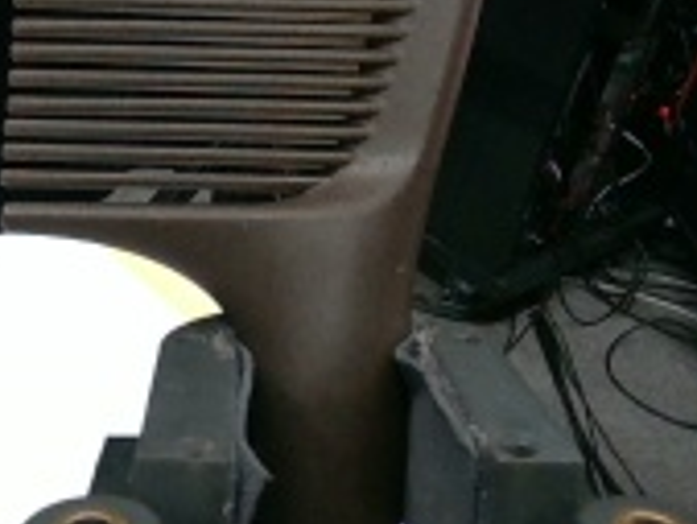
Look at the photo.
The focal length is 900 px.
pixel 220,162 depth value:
9.6 centimeters
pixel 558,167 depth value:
174.2 centimeters
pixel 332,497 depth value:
9.6 centimeters
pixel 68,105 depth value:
9.5 centimeters
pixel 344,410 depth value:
9.6 centimeters
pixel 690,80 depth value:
182.4 centimeters
